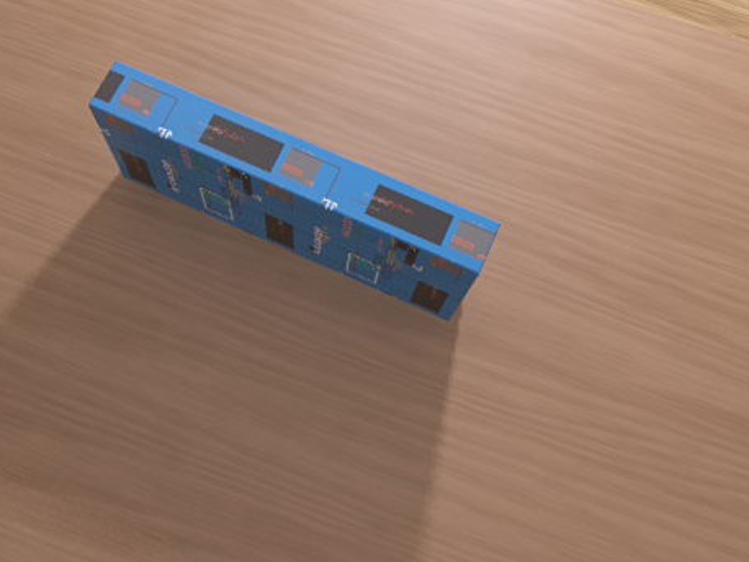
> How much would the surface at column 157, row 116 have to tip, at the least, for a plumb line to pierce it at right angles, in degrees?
0 degrees.
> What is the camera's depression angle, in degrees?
72 degrees.
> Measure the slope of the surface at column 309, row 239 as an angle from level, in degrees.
90 degrees.
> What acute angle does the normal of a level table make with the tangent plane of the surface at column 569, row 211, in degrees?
90 degrees.
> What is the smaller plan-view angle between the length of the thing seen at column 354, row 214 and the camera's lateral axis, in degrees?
24 degrees.
